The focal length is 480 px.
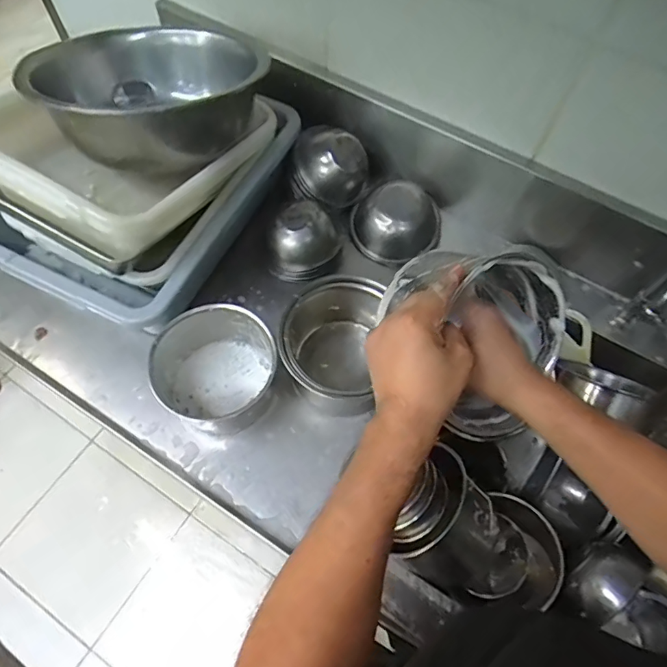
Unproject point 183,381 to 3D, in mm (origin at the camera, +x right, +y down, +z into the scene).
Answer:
(-242, 78, 773)

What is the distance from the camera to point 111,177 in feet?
2.512

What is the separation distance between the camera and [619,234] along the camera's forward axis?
80.0 centimetres

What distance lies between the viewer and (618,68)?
699 millimetres

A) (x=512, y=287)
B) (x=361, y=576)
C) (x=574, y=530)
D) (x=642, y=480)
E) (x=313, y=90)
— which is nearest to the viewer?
(x=361, y=576)

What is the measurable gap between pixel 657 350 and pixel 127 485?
1390mm

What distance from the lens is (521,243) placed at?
3.093 feet

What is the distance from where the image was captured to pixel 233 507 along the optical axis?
69.2cm

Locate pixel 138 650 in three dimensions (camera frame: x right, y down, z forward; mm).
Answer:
(-537, 876, 1317)

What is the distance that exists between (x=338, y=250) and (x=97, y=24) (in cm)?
79.4

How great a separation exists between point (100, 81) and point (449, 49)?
69.3cm

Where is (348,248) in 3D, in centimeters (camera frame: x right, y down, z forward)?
(2.9, -16.1, 90.7)

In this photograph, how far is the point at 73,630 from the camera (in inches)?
52.60

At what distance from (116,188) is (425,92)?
2.591ft

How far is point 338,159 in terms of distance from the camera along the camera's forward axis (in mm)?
854

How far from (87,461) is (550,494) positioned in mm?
1268

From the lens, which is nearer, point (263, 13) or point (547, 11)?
point (547, 11)

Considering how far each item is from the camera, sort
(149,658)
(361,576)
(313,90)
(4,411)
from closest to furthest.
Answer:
(361,576), (313,90), (149,658), (4,411)

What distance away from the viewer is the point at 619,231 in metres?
0.796

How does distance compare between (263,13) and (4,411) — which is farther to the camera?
(4,411)

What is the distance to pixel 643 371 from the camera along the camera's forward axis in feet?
2.849

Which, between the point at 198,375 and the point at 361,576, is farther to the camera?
the point at 198,375

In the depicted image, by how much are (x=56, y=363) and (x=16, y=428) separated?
39.17 inches
